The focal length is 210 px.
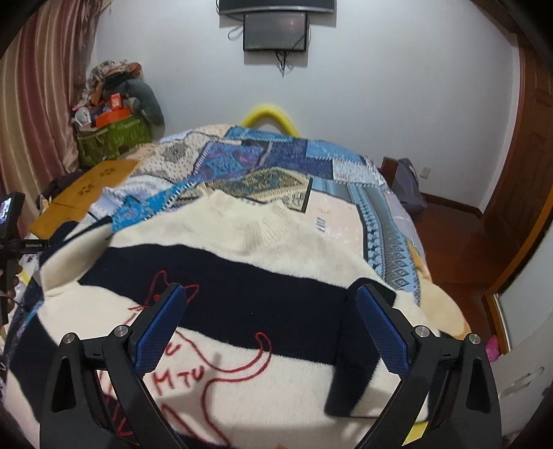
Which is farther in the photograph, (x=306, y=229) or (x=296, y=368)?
(x=306, y=229)

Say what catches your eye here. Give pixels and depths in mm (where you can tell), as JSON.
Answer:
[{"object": "curtain", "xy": [37, 103]}, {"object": "bed", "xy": [390, 207]}, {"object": "cream-and-navy striped sweater", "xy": [262, 296], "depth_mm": 220}, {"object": "patchwork quilt", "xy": [249, 162], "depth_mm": 610}]

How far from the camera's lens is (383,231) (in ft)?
0.98

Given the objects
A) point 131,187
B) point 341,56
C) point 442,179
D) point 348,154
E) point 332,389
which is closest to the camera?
point 332,389

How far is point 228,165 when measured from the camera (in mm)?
587

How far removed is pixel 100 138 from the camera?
1085mm

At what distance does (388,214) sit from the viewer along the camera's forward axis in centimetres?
35.9

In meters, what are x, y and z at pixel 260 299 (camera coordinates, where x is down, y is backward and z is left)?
(0.074, -0.217, 0.010)

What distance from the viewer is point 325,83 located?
3.712 feet

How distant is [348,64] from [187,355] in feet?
5.14

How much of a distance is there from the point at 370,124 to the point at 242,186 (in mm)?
1311

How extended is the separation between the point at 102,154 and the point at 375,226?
1.76 m

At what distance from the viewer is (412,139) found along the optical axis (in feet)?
4.04

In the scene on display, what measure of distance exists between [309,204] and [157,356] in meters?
0.32

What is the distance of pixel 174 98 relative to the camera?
1.31 m

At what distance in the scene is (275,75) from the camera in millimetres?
1144

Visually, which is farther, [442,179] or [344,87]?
[442,179]

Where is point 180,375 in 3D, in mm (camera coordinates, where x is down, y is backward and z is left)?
(119, -132, 72)
